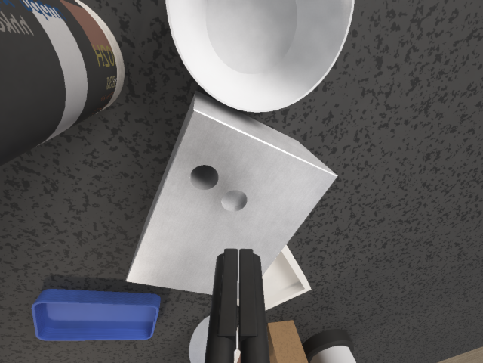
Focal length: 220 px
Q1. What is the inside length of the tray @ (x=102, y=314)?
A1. 11.3 centimetres

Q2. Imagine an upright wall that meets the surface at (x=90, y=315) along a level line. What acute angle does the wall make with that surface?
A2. 90 degrees

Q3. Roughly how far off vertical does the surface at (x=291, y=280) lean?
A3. 90 degrees

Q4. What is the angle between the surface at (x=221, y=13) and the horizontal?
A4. 0 degrees

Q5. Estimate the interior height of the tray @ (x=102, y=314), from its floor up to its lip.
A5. 1.1 centimetres

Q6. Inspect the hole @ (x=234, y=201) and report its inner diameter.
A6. 1.5 centimetres

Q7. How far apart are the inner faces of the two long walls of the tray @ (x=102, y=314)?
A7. 6.5 centimetres

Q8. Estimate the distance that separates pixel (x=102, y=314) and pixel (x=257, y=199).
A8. 24.9 centimetres

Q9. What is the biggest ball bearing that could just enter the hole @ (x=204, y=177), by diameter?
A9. 1.5 centimetres

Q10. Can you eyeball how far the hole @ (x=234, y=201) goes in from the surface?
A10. 0.5 centimetres

